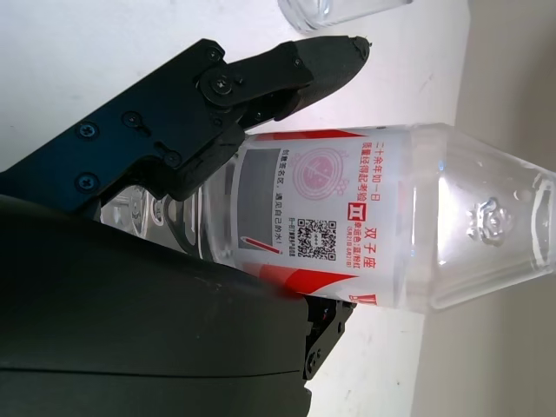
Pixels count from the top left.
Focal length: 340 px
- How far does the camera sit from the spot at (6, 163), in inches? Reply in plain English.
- The spot at (6, 163) lies at roughly 5.1 in from the camera.
